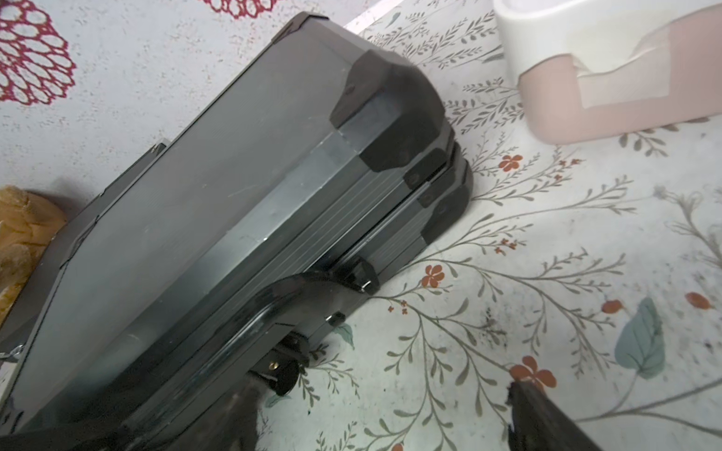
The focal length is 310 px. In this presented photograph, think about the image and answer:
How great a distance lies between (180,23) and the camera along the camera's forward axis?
1.554 ft

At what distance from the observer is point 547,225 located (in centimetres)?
17.3

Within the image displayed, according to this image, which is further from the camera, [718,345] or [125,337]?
[125,337]

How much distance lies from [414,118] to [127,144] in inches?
26.29

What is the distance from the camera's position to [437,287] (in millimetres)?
195

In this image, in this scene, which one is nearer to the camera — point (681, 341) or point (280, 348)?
point (681, 341)

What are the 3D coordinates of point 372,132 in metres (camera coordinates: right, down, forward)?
(0.006, -0.039, 0.141)

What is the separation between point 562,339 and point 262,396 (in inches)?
7.81

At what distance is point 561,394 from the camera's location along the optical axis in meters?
0.137

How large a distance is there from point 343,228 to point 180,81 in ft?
1.707

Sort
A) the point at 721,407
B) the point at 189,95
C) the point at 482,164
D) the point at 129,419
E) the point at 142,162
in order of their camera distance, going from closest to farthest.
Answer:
the point at 721,407 → the point at 129,419 → the point at 482,164 → the point at 142,162 → the point at 189,95

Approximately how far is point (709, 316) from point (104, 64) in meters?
0.720

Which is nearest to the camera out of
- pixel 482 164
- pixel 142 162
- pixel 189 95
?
pixel 482 164

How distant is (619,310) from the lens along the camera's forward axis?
137mm

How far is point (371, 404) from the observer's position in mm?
185

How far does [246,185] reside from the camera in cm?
16.9

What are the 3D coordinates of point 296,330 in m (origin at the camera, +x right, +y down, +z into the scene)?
(-0.035, 0.054, 0.177)

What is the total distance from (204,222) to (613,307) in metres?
0.211

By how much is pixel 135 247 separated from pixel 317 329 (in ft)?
0.441

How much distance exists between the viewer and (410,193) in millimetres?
165

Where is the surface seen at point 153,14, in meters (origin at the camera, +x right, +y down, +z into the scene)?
(-0.291, -0.279, 0.465)

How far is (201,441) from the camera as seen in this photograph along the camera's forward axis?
72 mm
